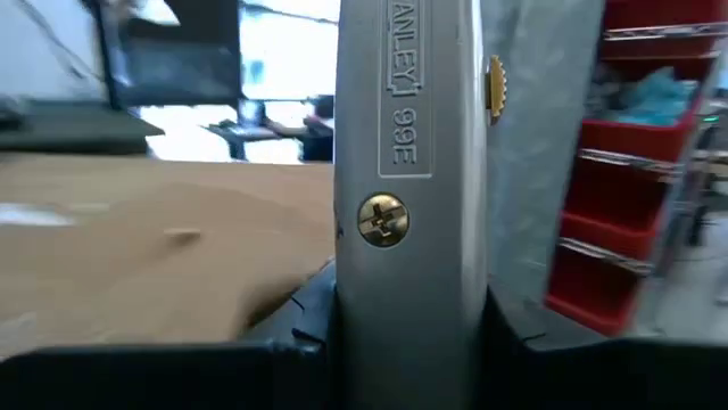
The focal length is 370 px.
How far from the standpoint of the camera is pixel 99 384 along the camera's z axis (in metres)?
0.03

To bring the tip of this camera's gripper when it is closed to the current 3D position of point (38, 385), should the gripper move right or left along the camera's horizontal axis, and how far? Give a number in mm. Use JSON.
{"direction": "left", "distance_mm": 41}

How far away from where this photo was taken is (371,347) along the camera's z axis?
72 millimetres

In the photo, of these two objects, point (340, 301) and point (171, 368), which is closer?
point (171, 368)

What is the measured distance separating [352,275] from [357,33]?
5.0 cm

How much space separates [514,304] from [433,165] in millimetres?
31

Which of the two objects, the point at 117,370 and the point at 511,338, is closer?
the point at 117,370

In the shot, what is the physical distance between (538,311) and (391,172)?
0.125 feet

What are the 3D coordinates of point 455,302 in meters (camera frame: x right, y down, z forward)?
(0.018, 0.019, 0.071)

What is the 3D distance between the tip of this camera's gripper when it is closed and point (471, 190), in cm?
4.4

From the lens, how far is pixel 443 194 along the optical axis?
0.238ft

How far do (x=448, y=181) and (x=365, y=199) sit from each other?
1.7 centimetres

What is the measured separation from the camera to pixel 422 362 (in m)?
0.07

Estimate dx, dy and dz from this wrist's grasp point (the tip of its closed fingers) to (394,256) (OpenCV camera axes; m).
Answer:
(-0.004, -0.008, -0.036)

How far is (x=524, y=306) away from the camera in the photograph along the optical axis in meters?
0.07

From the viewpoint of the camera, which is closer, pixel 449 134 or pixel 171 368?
pixel 171 368

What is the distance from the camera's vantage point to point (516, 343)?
0.06 metres

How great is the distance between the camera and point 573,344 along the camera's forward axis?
56mm

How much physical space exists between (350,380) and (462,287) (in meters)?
0.03

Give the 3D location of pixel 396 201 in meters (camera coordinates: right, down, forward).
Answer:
(0.007, -0.001, 0.074)

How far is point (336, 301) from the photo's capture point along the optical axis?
76 millimetres

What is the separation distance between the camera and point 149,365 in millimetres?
34

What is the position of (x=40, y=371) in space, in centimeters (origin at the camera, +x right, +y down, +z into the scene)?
(-3.0, 1.5, 3.4)
